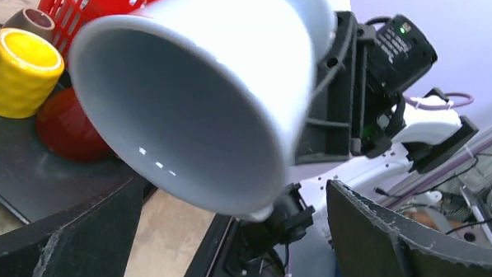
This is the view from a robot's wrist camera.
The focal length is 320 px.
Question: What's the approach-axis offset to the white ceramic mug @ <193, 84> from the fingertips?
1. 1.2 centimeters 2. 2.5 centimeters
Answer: 2.

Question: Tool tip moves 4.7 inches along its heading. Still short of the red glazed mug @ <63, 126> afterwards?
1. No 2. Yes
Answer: 2.

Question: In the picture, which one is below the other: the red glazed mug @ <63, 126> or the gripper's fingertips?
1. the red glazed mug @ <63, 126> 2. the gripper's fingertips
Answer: 2.

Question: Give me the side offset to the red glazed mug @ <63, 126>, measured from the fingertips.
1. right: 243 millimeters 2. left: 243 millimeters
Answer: 2.

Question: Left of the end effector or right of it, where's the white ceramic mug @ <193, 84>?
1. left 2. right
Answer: 1.

